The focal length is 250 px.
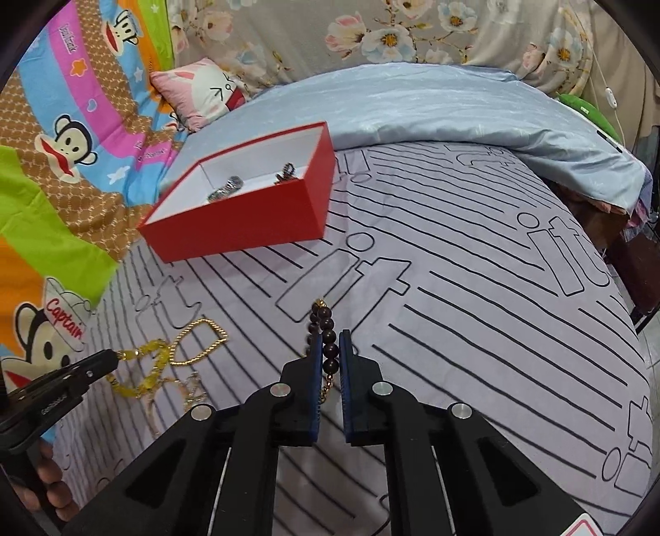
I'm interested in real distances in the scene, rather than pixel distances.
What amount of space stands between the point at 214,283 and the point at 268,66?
1108mm

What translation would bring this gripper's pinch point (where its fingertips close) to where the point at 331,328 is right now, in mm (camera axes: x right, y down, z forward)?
(-1, -10, 4)

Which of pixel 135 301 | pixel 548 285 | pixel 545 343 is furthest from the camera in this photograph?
pixel 135 301

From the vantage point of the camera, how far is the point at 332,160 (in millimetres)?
315

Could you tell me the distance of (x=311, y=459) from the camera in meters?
0.12

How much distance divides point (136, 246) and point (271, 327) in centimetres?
34.9

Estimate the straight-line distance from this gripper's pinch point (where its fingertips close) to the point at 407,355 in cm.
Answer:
5.6

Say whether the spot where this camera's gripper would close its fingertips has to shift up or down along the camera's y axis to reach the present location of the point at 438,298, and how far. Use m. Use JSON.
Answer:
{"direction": "up", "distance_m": 0.022}

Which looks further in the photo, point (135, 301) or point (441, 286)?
point (135, 301)

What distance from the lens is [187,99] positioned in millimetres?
666

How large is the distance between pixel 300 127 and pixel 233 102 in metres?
0.82

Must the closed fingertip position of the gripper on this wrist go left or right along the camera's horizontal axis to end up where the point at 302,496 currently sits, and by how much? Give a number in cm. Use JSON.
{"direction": "left", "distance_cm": 1.8}

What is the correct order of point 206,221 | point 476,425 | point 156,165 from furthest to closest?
point 156,165 > point 206,221 > point 476,425

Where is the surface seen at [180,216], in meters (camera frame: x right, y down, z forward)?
(-0.156, -0.063, 0.226)

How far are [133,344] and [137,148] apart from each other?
58.1 cm

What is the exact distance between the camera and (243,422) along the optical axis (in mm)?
55

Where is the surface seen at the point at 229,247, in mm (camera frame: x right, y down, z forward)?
(-109, -32, 260)

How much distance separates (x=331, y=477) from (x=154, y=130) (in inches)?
37.61

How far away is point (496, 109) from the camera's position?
0.36 metres

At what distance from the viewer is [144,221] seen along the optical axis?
0.26 m

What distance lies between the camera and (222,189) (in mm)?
362

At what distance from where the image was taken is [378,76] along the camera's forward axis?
70.1 cm

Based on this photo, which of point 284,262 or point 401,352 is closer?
point 401,352

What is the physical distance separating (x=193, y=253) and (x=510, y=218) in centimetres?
34.9

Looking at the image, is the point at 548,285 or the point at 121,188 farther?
the point at 121,188

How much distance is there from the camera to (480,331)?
0.15 metres

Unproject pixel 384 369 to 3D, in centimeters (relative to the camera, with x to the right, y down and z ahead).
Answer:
(3.3, 5.8, 15.3)
